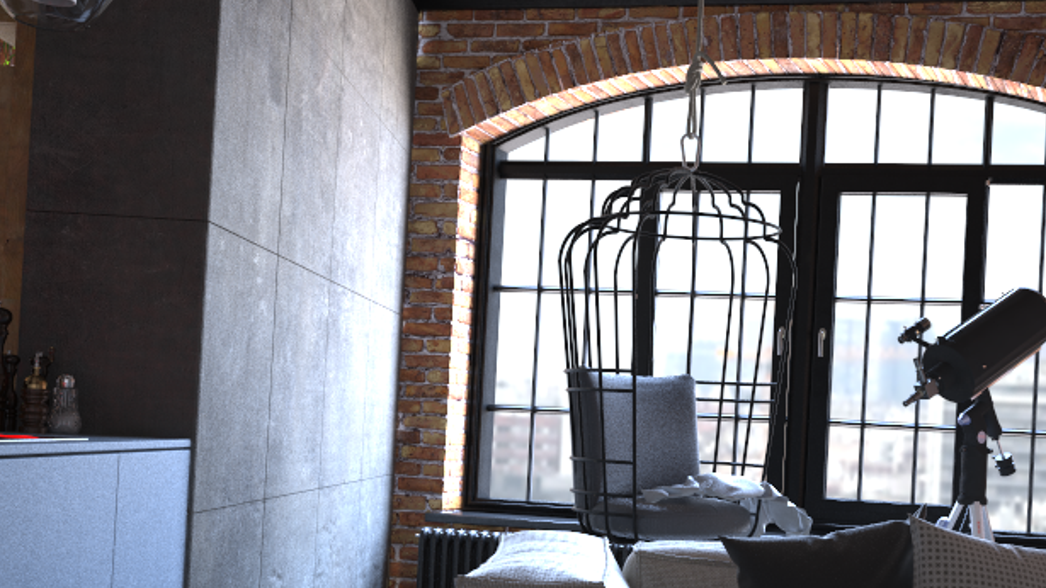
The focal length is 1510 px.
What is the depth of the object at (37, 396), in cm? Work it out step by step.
Endpoints: (39, 352), (31, 433)
Real size ~ 17.9 cm
Apparent size = sqrt((39 - 31)**2 + (433 - 352)**2) = 81 px
Depth = focal length * real size / apparent size = 1510 * 17.9 / 81 = 333.7 cm
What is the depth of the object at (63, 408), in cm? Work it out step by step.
Endpoints: (64, 373), (64, 435)
Real size ~ 13.6 cm
Apparent size = 435 - 373 = 62 px
Depth = focal length * real size / apparent size = 1510 * 13.6 / 62 = 331.2 cm
